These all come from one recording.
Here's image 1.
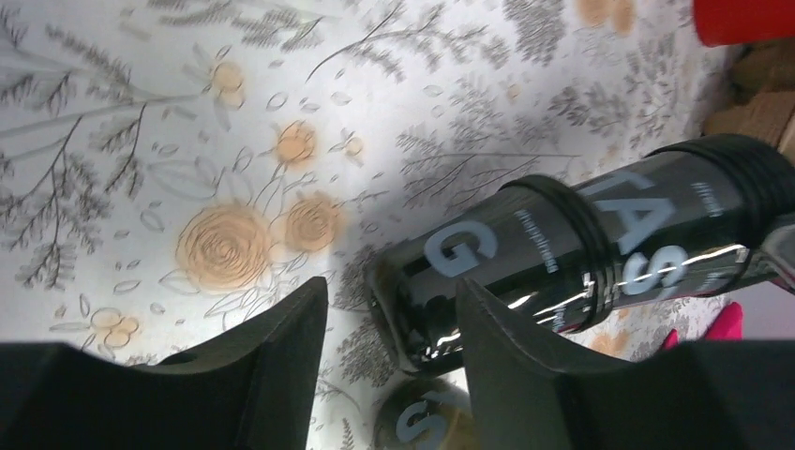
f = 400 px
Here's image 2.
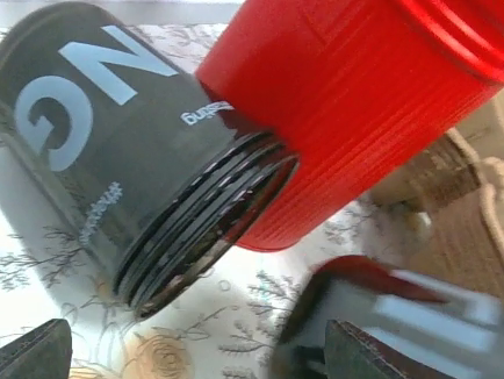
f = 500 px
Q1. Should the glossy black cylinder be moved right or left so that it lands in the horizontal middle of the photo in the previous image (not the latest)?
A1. left

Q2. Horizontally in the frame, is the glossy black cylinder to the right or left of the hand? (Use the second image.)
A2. left

